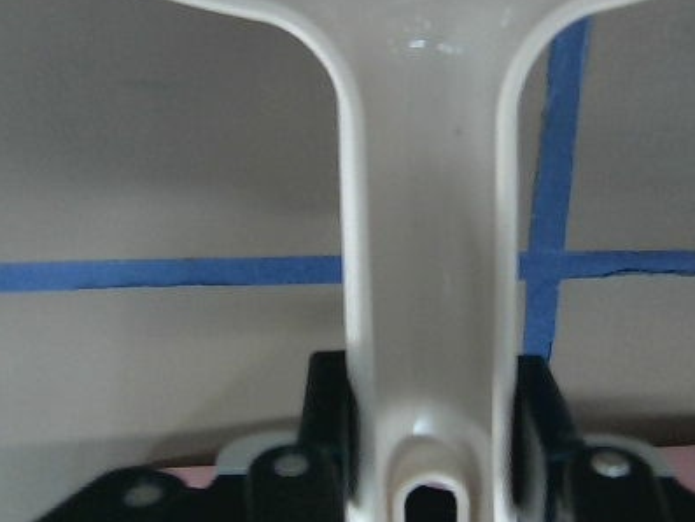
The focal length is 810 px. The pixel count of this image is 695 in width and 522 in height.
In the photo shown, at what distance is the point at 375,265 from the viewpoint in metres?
0.144

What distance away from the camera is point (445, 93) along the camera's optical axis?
141 millimetres

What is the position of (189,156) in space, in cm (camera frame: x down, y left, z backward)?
(-2.9, 4.3, -22.3)

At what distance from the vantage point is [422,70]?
0.463ft

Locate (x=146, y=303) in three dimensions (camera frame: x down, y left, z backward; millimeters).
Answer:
(13, 59, -241)

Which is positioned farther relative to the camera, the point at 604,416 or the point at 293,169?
the point at 604,416

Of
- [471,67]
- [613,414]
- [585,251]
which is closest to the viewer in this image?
[471,67]

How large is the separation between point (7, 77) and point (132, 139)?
3.5 centimetres

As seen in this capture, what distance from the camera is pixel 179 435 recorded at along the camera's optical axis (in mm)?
259

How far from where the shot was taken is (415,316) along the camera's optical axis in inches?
5.76

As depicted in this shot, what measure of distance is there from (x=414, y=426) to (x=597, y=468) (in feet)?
0.152

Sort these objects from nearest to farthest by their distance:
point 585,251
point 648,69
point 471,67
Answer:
1. point 471,67
2. point 648,69
3. point 585,251

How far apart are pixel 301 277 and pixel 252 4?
4.45 inches

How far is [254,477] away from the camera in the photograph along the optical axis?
0.108 meters

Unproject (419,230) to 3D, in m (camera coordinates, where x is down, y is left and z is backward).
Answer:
(-0.006, -0.013, -0.144)

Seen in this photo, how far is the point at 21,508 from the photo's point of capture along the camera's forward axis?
0.270 meters

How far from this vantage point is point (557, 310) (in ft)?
0.799

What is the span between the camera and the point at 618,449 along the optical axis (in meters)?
0.113

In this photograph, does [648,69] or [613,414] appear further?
[613,414]

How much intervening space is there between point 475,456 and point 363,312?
0.033 metres

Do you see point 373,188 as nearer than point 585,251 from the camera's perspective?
Yes

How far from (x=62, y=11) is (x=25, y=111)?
29mm

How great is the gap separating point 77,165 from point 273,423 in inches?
3.87
